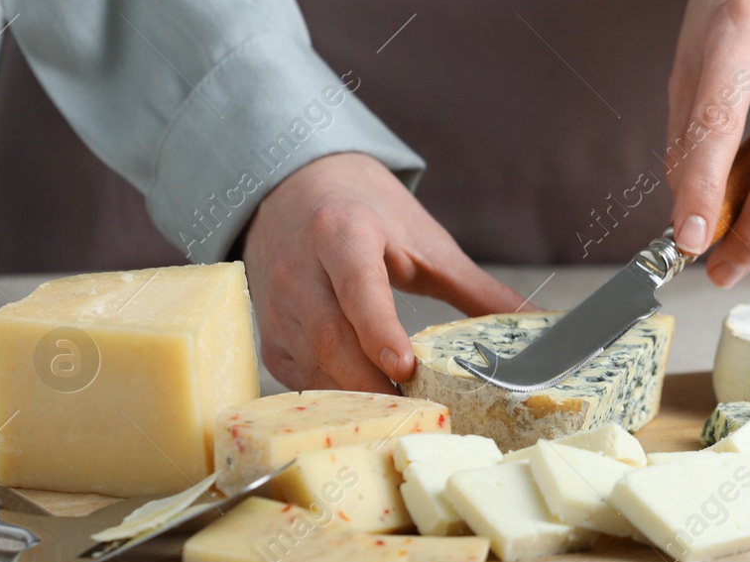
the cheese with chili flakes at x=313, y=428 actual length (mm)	69
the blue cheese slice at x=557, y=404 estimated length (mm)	85
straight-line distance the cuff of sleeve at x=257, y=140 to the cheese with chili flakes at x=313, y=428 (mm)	180
